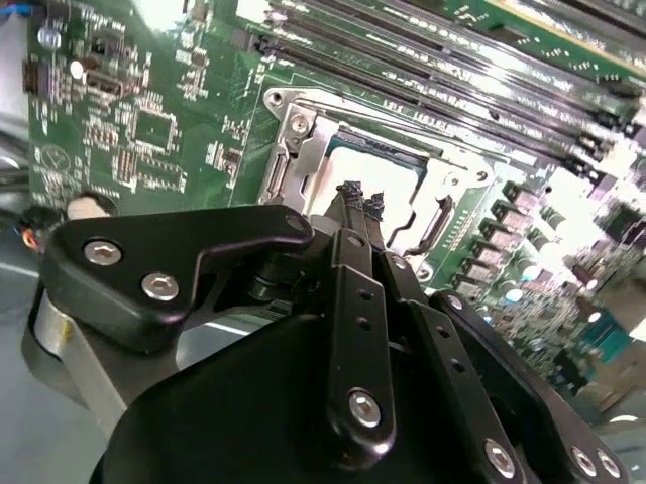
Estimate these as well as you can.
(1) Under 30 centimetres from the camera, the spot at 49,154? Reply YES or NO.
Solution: YES
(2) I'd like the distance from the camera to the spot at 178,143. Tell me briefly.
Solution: 17.1 centimetres or so.
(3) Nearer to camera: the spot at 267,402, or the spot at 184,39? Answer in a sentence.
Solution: The spot at 267,402 is the nearer one.
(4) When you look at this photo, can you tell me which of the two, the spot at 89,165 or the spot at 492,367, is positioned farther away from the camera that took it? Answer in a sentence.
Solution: The spot at 89,165 is farther.
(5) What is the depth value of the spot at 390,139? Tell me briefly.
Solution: Around 16.4 centimetres.
